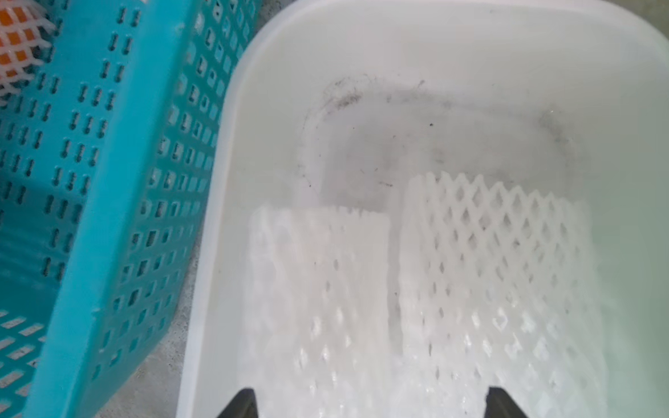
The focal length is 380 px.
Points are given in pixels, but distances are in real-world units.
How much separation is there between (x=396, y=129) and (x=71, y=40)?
189 mm

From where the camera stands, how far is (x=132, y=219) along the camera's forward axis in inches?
4.05

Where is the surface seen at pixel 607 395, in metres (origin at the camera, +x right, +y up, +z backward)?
(0.108, -0.068, -0.147)

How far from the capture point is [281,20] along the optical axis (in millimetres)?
136

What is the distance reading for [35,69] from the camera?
22.7 cm

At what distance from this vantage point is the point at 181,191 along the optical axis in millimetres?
144

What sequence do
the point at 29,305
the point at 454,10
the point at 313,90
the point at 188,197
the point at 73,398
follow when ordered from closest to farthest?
the point at 73,398
the point at 454,10
the point at 188,197
the point at 313,90
the point at 29,305

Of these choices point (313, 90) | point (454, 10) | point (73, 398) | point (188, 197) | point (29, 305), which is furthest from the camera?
point (29, 305)

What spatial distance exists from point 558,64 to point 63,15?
0.847 ft

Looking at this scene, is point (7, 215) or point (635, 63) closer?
point (635, 63)

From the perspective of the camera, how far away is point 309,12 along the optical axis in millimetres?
135

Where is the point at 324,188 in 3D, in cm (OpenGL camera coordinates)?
(-0.4, 1.0, -19.2)

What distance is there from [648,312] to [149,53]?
0.572 ft

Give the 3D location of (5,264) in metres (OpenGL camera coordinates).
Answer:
(-0.181, -0.027, -0.232)

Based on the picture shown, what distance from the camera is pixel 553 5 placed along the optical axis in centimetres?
11.8

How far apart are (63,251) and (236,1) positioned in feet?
0.546

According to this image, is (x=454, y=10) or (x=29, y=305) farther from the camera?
(x=29, y=305)

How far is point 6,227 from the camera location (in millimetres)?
232

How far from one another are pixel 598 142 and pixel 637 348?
2.99 inches

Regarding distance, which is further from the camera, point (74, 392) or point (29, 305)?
point (29, 305)

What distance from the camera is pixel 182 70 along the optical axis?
0.107m

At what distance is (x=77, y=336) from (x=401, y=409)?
0.135 meters

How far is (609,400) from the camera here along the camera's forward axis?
0.477ft
